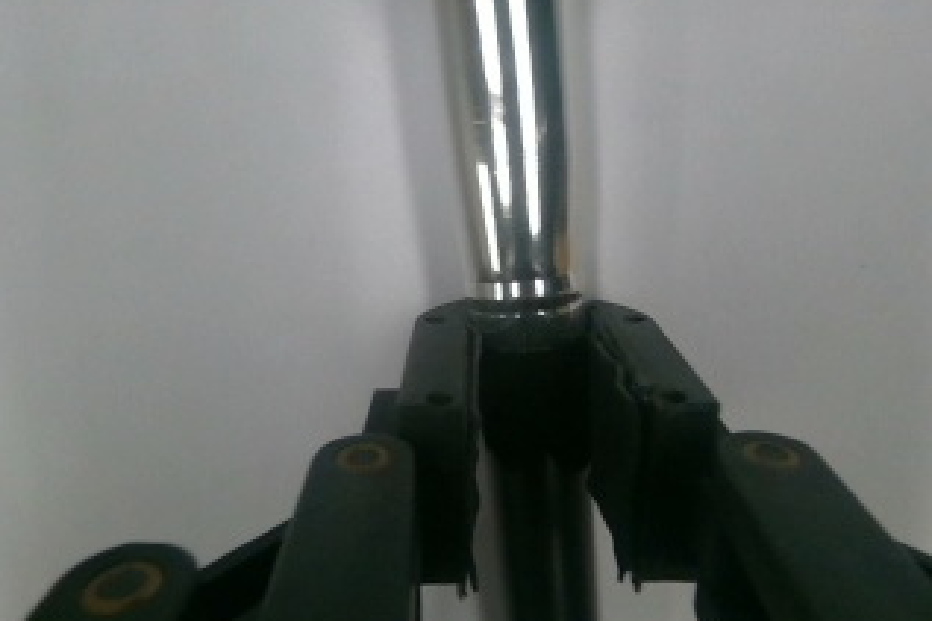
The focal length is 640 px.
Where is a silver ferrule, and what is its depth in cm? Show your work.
Location: (495, 1)
Edges: (457, 142), (563, 130)
Size in the image = √((563 - 457)² + (142 - 130)²) = 107 px
Real size ≈ 1.4 cm
Depth = focal length × real size / size in the image = 640 × 1.4 / 107 = 8.4 cm
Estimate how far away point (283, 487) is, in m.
0.113
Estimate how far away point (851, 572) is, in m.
0.052
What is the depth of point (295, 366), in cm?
10.8
